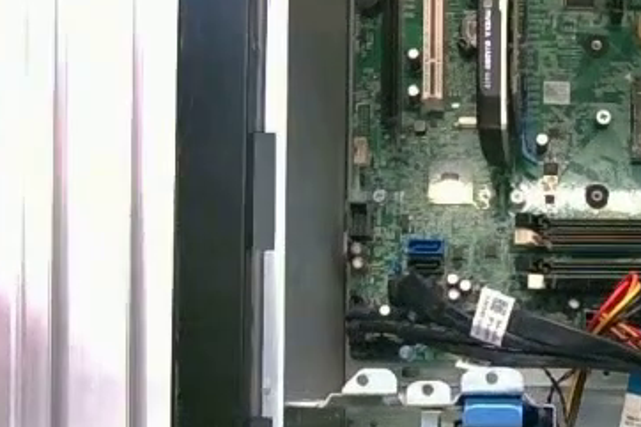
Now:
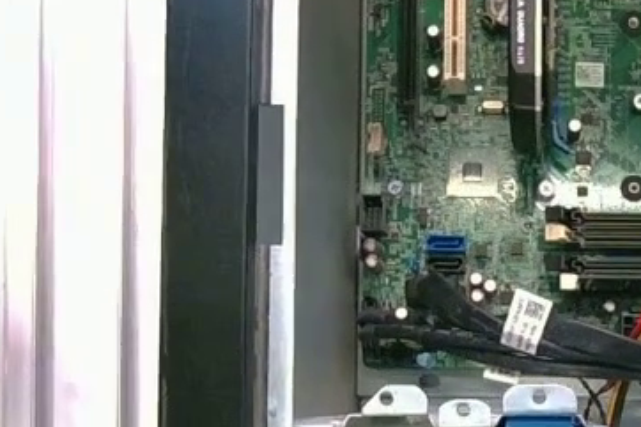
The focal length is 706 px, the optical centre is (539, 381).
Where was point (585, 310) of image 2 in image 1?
[552, 307]
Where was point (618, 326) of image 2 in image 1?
[581, 322]
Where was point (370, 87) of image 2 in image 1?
[357, 104]
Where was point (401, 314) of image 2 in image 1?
[384, 311]
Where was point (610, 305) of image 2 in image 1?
[574, 303]
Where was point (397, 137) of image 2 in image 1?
[381, 149]
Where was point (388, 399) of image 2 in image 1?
[364, 380]
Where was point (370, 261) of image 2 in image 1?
[357, 263]
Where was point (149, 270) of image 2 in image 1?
[155, 271]
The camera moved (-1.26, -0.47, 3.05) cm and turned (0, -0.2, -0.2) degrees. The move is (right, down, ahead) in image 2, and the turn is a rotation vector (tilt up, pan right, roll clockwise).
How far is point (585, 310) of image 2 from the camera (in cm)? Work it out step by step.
In image 1: (552, 307)
Lens distortion: small
With the camera's turn undone = (552, 307) rotated by (0, 0.2, 0.2) degrees = (555, 307)
Shift in x = 555 - 585 = -30 px
Pixels from centre = 555 - 539 = 16 px
Depth = (focal length * move right - pixels from centre * move ahead) / shift = (706 * (-1.26) - 16 * 3.05) / (-30) = (-889.56 - 48.8) / (-30) = -938.36 / (-30) = 31.3 cm
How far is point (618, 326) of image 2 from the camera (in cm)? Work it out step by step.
In image 1: (581, 322)
Lens distortion: small
With the camera's turn undone = (581, 322) rotated by (0, 0.2, 0.2) degrees = (584, 322)
Shift in x = 584 - 618 = -34 px
Pixels from centre = 584 - 539 = 45 px
Depth = (focal length * move right - pixels from centre * move ahead) / shift = (706 * (-1.26) - 45 * 3.05) / (-34) = (-889.56 - 137.25) / (-34) = -1026.81 / (-34) = 30.2 cm
